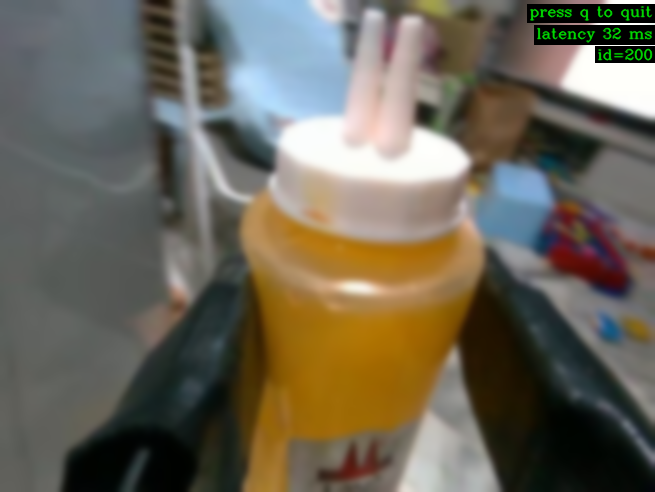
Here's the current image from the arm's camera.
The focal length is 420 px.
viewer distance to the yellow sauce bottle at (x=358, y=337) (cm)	6.8
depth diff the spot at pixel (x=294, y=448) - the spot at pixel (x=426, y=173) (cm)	2.5
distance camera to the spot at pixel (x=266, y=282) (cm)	7.1
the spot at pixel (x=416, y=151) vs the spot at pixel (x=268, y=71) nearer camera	spot at pixel (x=416, y=151)
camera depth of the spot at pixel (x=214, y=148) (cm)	85.7
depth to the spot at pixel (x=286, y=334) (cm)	7.3
